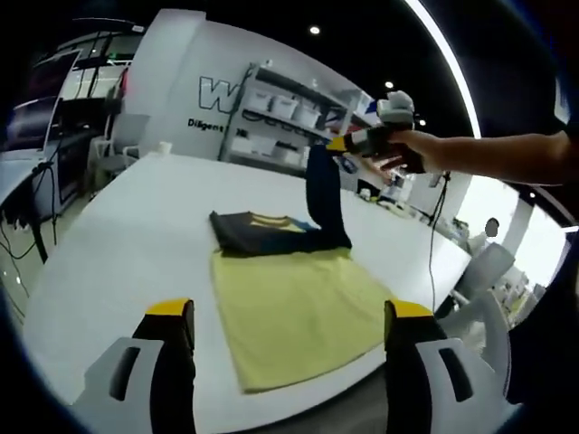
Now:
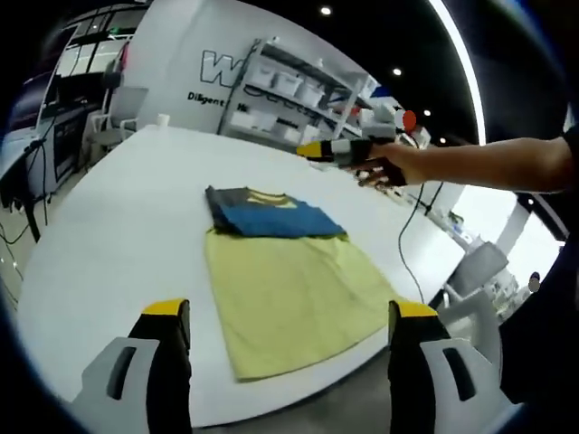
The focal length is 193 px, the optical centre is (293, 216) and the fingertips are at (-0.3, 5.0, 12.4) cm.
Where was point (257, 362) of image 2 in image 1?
[263, 374]
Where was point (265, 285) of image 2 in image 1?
[270, 301]
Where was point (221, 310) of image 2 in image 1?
[226, 325]
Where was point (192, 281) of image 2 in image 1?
[198, 298]
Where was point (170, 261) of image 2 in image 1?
[177, 281]
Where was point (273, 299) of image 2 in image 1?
[278, 314]
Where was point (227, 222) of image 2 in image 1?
[232, 242]
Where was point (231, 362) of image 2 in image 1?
[237, 373]
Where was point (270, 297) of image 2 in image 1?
[275, 312]
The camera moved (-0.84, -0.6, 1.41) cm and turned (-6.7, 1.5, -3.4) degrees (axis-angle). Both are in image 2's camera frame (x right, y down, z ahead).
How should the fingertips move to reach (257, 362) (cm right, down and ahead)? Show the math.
Match in image 1: (263, 374)
Lens distortion: too large to triangulate
Estimated depth ~ 15.9 cm
Right of the camera ~ -3.8 cm
Down from the camera ~ 15.7 cm
Offset = (right, down, depth) - fingertips = (-3.8, 15.7, 15.9) - (-0.3, 5.0, 12.4) = (-3.5, 10.7, 3.5) cm
Between the fingers? no
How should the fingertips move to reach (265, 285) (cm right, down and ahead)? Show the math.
Match in image 1: (270, 301)
Lens distortion: too large to triangulate
Estimated depth ~ 26.4 cm
Right of the camera ~ -4.0 cm
Down from the camera ~ 10.0 cm
Offset = (right, down, depth) - fingertips = (-4.0, 10.0, 26.4) - (-0.3, 5.0, 12.4) = (-3.7, 5.0, 14.0) cm
Between the fingers? no
